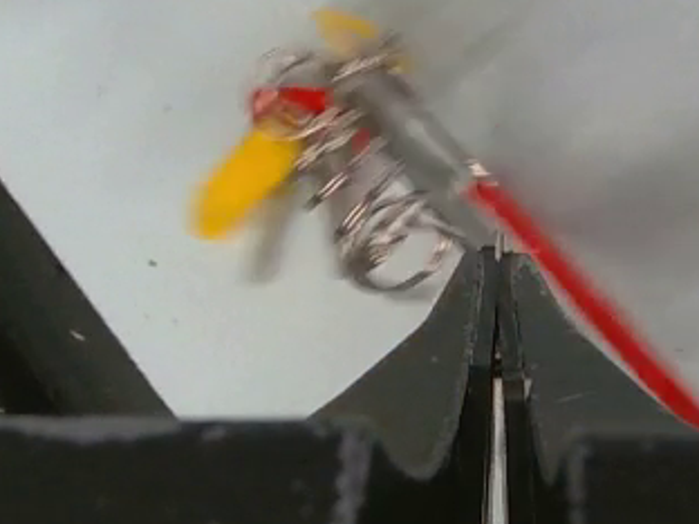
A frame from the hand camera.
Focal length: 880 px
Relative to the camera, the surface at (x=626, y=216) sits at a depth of 25 cm.
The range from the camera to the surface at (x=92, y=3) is 29 cm.
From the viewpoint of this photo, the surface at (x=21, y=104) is 30 cm away.
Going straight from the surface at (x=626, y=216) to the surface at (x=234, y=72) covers 13 cm.
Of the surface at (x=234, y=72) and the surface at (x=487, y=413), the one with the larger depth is the surface at (x=234, y=72).
